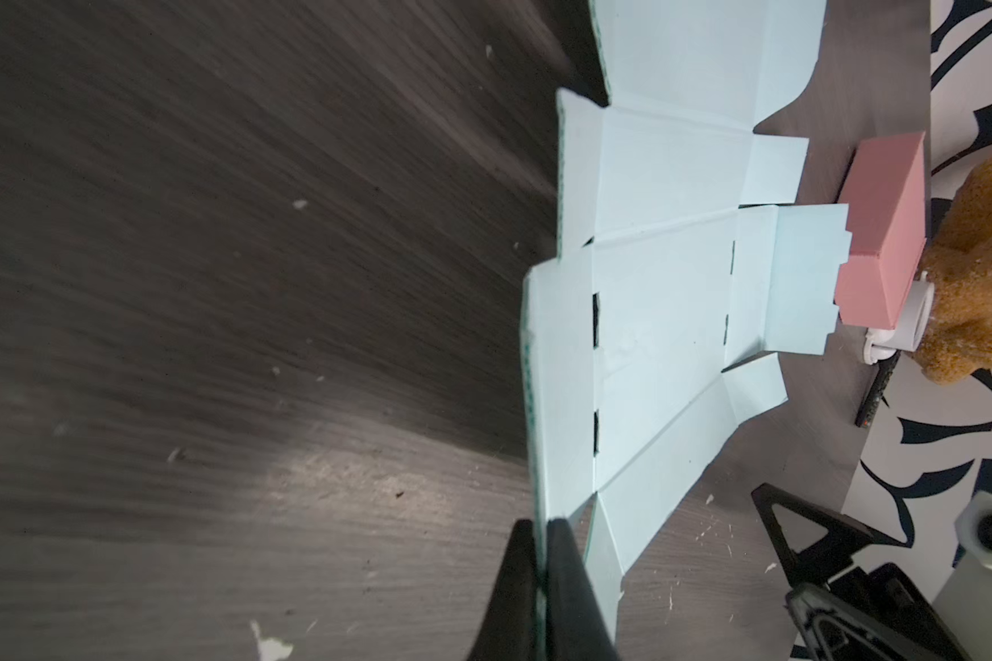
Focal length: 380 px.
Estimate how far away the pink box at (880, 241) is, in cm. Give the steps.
Real size ≈ 16.9 cm
Edge pixels: (877, 328), (885, 137)
Apparent size = √((885 − 877)² + (328 − 137)²) = 191 px
Depth = focal length × real size ÷ apparent size = 380 × 16.9 ÷ 191 = 33.6 cm
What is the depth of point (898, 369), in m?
0.710
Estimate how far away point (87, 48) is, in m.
0.073
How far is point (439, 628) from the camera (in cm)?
15.4
